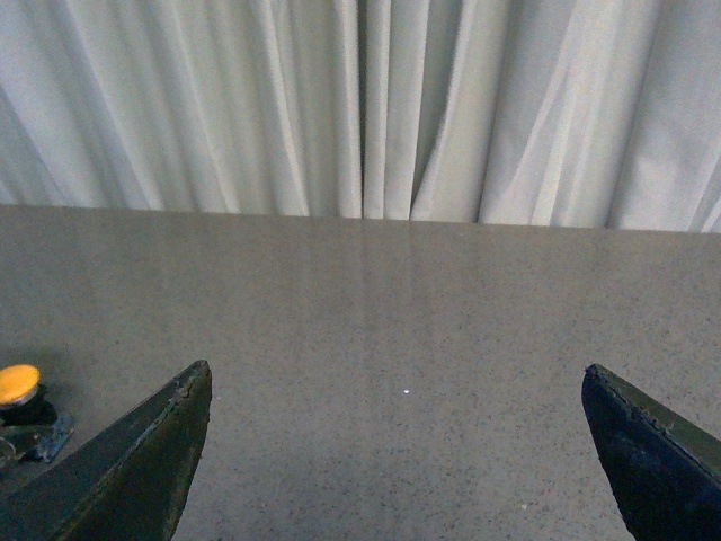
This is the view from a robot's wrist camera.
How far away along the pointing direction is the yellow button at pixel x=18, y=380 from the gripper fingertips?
16.4 cm along the approach axis.
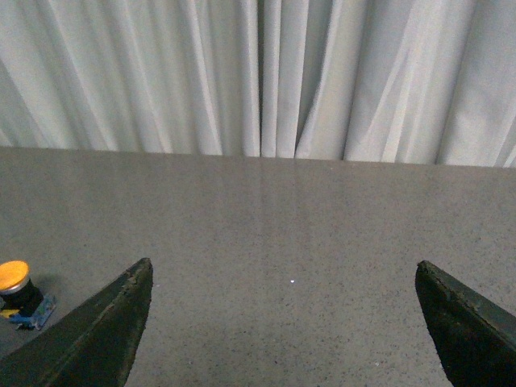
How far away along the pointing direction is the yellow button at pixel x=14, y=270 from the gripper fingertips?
16.5 cm along the approach axis.
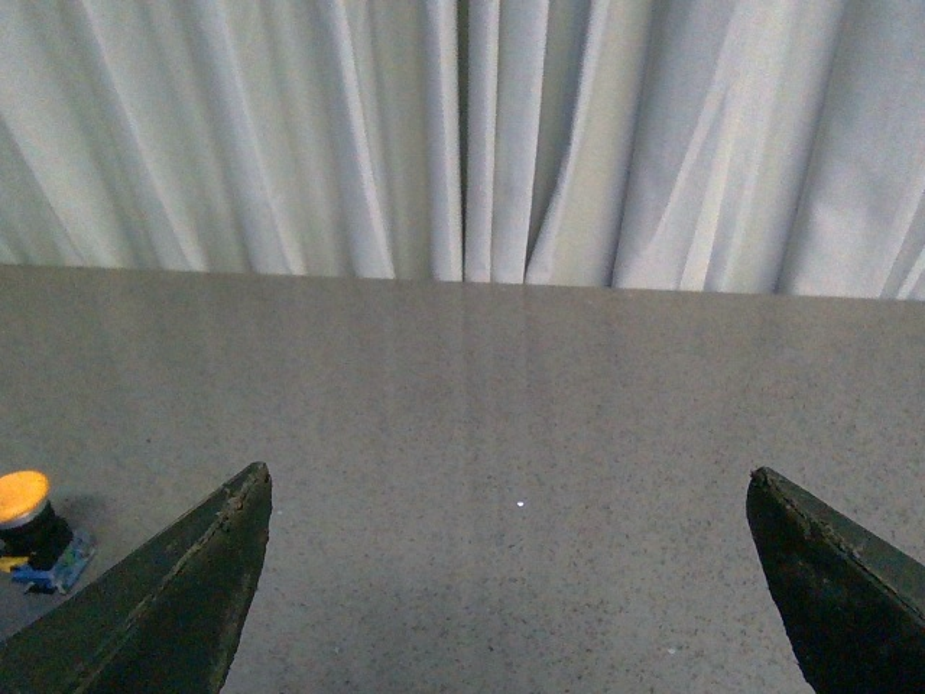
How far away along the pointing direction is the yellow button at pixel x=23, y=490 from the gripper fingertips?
16.0 cm along the approach axis.
